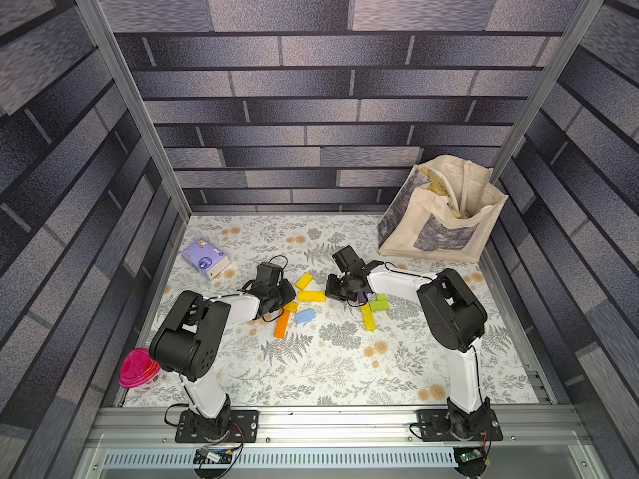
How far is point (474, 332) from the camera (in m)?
0.56
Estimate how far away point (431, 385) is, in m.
0.82
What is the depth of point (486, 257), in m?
1.16
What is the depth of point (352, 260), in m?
0.81
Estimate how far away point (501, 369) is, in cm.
84.7
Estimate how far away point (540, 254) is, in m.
0.89
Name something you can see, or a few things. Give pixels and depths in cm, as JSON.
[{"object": "canvas tote bag", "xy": [440, 207], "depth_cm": 88.9}]
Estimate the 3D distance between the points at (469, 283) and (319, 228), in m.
0.57
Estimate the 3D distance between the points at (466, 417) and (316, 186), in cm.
86.1
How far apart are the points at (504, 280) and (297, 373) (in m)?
0.80
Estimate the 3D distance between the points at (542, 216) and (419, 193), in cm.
36.5
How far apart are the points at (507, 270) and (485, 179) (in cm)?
33.8
